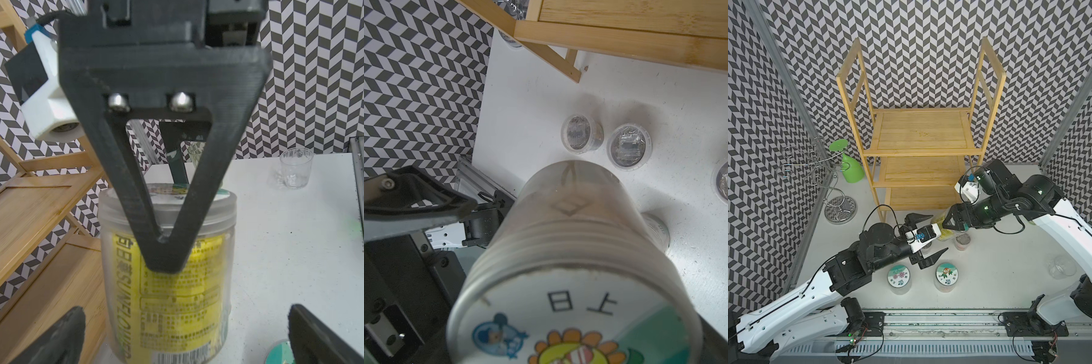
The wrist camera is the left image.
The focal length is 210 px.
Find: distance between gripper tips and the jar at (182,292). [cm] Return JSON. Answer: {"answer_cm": 0.7}
